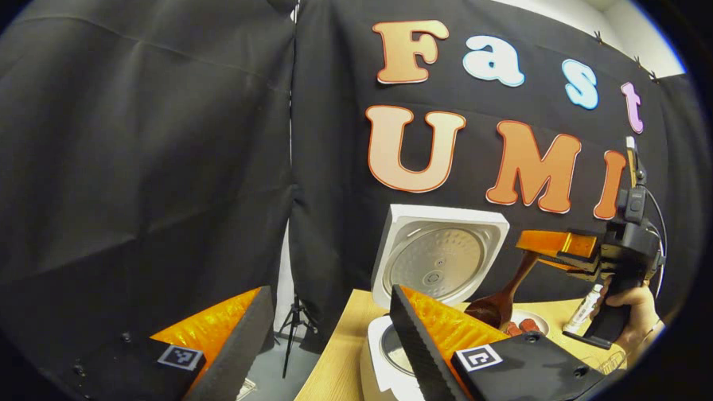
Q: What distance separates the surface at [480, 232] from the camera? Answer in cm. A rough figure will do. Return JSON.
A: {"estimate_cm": 42}
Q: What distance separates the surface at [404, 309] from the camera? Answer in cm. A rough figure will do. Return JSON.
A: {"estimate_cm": 13}
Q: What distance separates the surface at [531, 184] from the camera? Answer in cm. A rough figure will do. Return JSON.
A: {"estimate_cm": 73}
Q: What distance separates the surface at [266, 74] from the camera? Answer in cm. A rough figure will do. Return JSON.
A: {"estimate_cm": 68}
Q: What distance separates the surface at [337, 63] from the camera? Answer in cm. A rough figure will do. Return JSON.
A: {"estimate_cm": 84}
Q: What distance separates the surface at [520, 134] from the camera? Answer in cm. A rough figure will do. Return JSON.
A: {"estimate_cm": 71}
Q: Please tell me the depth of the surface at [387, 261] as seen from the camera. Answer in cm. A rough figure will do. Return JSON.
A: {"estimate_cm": 43}
